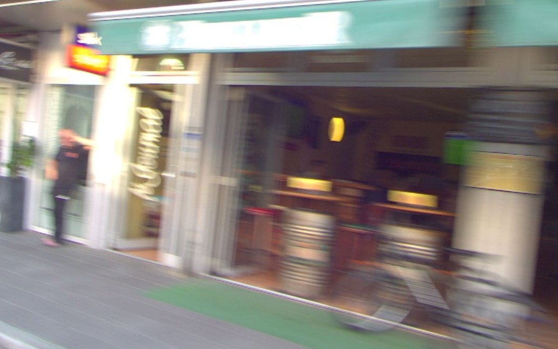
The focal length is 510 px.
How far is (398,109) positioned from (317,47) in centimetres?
877

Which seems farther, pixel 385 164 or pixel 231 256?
pixel 385 164

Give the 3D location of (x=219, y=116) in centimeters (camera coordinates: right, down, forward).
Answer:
(-71, -66, 601)

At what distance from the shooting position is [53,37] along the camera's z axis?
765cm

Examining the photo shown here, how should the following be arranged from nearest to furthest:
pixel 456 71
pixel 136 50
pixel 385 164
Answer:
pixel 136 50
pixel 456 71
pixel 385 164

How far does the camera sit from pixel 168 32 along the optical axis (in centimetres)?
405

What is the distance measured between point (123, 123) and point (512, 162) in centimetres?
486

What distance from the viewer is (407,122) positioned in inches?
548

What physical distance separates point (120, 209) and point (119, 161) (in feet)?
2.09

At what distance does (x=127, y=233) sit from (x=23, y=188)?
1751 mm

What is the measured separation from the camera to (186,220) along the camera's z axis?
5.98 meters

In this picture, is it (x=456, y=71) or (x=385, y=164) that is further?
(x=385, y=164)

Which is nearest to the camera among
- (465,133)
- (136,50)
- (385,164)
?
(136,50)

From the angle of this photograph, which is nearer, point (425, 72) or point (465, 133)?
point (425, 72)

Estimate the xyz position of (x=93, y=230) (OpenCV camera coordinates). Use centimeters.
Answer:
(-255, 75, 693)

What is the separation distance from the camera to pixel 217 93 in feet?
19.8

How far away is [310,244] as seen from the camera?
217 inches

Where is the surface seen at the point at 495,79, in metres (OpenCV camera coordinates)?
(1.87, -0.79, 4.49)

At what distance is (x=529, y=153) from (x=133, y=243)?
16.8 feet

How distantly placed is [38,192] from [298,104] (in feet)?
18.7

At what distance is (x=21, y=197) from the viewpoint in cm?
759

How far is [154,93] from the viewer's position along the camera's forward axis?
7.23 m

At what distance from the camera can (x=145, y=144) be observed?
7.18 metres
